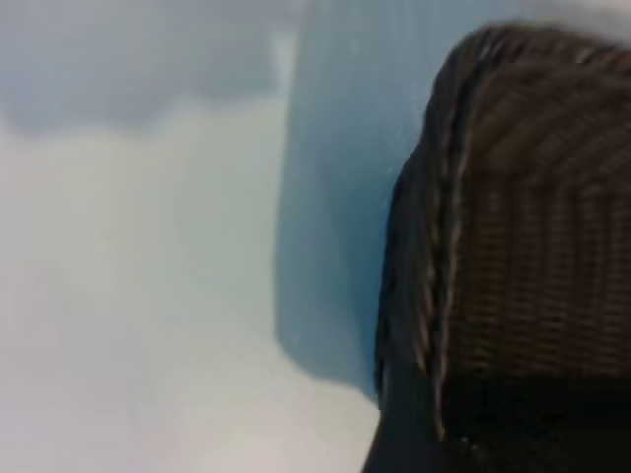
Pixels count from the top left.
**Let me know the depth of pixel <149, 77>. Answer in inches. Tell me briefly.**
Judging by eye, pixel <149, 77> is 6.8 inches from the camera.

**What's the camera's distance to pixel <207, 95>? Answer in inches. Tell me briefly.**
Pixel <207, 95> lies at roughly 7.0 inches from the camera.

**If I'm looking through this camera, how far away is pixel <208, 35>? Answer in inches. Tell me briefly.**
Pixel <208, 35> has a depth from the camera of 6.9 inches.

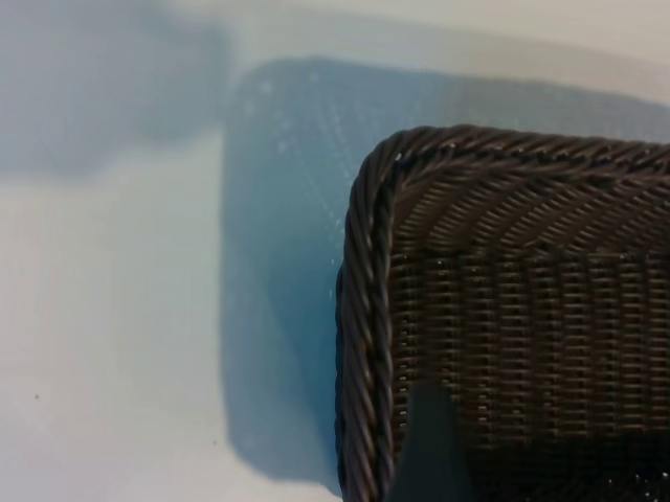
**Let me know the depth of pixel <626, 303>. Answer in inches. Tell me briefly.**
Judging by eye, pixel <626, 303> is 9.4 inches from the camera.

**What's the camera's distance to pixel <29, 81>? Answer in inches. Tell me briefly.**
Pixel <29, 81> lies at roughly 7.0 inches from the camera.

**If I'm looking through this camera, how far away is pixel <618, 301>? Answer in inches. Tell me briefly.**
Pixel <618, 301> has a depth from the camera of 9.4 inches.

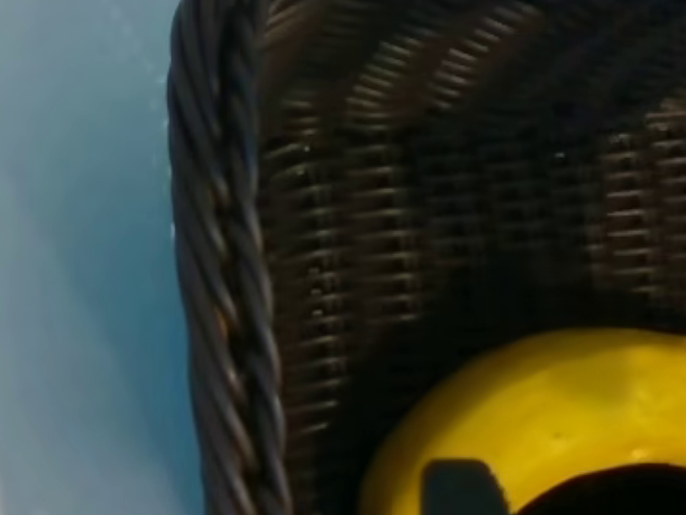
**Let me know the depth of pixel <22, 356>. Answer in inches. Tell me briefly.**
Judging by eye, pixel <22, 356> is 7.7 inches from the camera.

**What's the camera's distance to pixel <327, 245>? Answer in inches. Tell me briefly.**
Pixel <327, 245> lies at roughly 8.3 inches from the camera.

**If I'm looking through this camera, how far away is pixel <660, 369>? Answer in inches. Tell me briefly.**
Pixel <660, 369> has a depth from the camera of 8.1 inches.

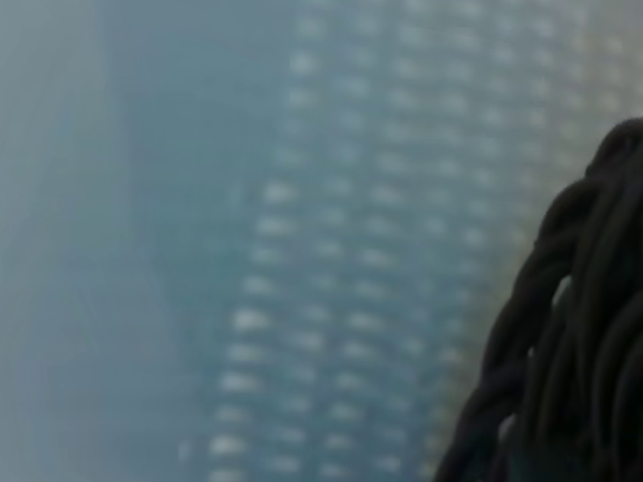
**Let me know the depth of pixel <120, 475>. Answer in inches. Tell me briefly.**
Judging by eye, pixel <120, 475> is 4.4 inches from the camera.

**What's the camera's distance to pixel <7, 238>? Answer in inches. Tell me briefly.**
Pixel <7, 238> lies at roughly 3.9 inches from the camera.

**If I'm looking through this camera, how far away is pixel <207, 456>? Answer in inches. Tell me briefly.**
Pixel <207, 456> has a depth from the camera of 4.6 inches.

